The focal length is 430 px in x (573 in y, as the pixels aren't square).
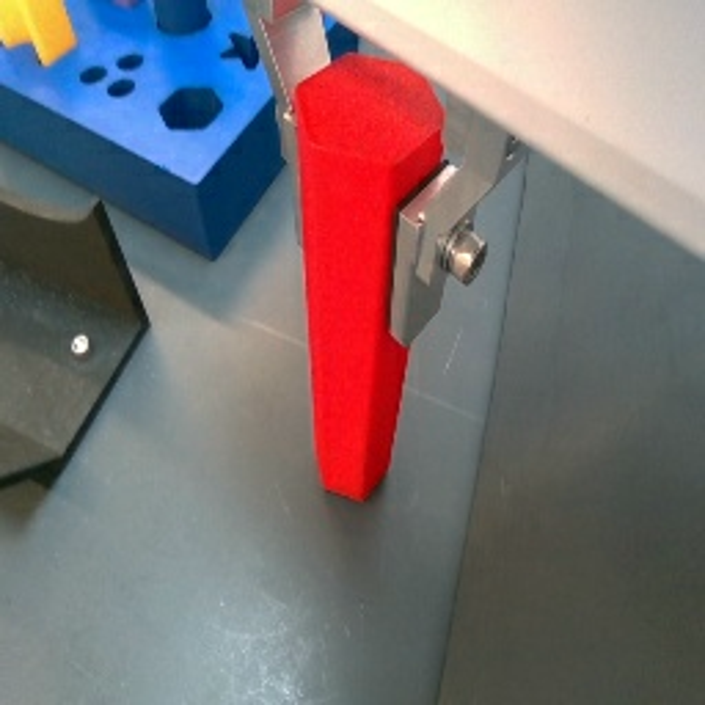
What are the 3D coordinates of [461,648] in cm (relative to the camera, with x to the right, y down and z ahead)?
(5.0, 9.4, 18.1)

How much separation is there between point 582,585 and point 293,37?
0.175 m

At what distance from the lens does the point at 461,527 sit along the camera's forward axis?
0.719 ft

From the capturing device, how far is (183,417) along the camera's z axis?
0.242 metres

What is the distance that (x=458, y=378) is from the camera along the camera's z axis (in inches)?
10.16

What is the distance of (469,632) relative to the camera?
0.182 meters

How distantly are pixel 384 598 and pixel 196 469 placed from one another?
10.9 centimetres

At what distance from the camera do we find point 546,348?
0.231 meters

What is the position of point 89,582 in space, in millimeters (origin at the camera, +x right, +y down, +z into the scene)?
(-121, 82, 202)

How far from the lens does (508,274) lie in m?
0.297

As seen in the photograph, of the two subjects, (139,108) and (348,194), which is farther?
(139,108)

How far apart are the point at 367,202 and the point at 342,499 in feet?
0.453

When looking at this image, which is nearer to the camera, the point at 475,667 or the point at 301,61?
the point at 301,61

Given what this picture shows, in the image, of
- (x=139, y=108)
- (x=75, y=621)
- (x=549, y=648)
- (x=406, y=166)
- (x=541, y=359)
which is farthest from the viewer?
(x=139, y=108)

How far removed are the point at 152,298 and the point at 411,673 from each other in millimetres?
223

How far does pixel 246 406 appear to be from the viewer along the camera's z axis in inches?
9.68

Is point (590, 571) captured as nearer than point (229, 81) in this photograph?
Yes

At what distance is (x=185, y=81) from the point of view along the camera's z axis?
0.302 meters

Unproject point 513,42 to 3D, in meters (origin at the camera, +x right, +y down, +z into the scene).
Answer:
(0.027, -0.037, 0.068)

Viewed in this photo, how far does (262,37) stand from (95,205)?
0.129 meters

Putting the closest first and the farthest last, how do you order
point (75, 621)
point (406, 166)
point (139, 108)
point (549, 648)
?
point (406, 166)
point (549, 648)
point (75, 621)
point (139, 108)

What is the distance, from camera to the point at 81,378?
0.243m

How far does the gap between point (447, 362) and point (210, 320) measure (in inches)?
5.88
